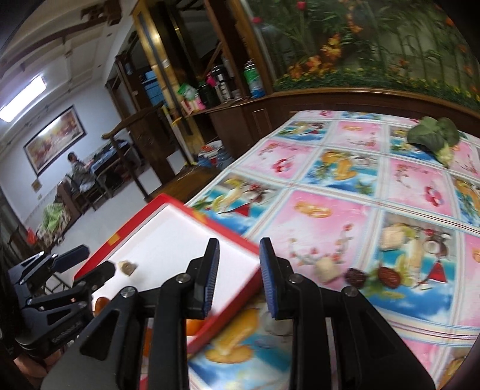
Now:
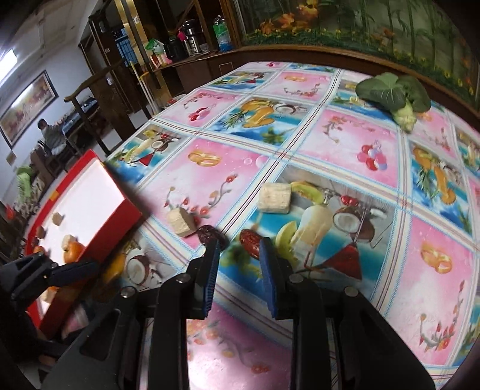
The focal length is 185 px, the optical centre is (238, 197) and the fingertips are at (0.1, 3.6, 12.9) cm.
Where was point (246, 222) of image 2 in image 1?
[373, 260]
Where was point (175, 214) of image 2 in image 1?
[327, 264]
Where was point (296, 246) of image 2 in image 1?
[409, 270]
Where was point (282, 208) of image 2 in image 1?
[399, 245]
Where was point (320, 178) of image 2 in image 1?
[409, 219]
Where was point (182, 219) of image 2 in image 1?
[333, 268]
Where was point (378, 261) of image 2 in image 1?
[452, 267]
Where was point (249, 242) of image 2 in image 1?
[386, 276]
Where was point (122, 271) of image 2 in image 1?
[256, 327]
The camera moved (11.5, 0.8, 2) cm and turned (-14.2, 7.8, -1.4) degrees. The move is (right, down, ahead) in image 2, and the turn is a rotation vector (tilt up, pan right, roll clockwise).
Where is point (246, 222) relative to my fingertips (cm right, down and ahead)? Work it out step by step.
Same point in image 1: (373, 260)
Lens distortion: too large to triangulate
Depth ≈ 16.2 cm
Right of the camera = (x - centre x) * depth / focal length = (246 - 238) * 16.2 / 185 = 0.7 cm
Down from the camera = (y - centre y) * depth / focal length = (222 - 197) * 16.2 / 185 = 2.2 cm
From the fingertips = (right, down, depth) - fingertips = (0.7, 2.2, 16.2) - (0.1, 3.6, 12.9) = (0.6, -1.4, 3.3) cm
Between the fingers? no
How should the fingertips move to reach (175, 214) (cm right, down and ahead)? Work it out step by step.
Same point in image 1: (327, 264)
Lens distortion: too large to triangulate
Depth ≈ 15.3 cm
Right of the camera ≈ -5.4 cm
Down from the camera ≈ 1.4 cm
From the fingertips = (right, down, depth) - fingertips = (-5.4, 1.4, 15.3) - (0.1, 3.6, 12.9) = (-5.5, -2.2, 2.4) cm
Between the fingers? no
